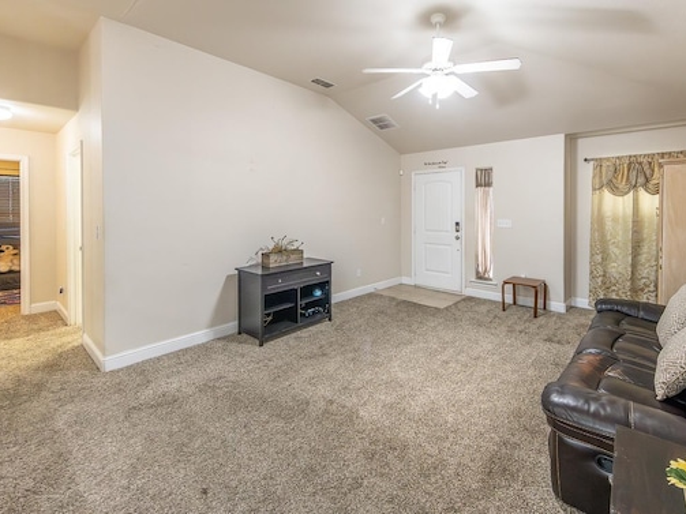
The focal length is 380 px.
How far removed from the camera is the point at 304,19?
3136mm

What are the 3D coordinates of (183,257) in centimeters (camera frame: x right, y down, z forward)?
(-156, 0, 368)

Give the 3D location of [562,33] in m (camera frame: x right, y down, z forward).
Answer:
(1.76, -1.80, 3.13)

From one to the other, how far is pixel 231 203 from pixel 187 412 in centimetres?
222

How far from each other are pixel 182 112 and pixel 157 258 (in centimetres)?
140

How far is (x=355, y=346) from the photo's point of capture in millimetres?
3794

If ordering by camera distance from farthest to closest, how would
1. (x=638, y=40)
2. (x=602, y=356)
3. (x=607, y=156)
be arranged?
(x=607, y=156), (x=638, y=40), (x=602, y=356)

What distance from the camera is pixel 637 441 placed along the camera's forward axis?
130 cm

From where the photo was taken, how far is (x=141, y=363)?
3328 mm

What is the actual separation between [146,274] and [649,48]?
459 cm

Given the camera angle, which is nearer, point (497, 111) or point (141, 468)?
point (141, 468)

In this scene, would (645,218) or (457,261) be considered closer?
(645,218)

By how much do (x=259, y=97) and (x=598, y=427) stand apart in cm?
415

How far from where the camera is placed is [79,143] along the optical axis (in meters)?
3.81

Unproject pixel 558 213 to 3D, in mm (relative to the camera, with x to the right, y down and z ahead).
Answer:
(2814, -573, 5101)

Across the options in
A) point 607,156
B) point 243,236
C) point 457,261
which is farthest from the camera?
point 457,261

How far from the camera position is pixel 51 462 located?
2.02 metres

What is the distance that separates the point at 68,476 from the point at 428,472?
1.84 metres

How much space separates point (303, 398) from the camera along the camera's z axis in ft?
8.99

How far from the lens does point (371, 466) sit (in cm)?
202

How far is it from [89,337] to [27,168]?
2.65 metres

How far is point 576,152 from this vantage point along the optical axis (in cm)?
530
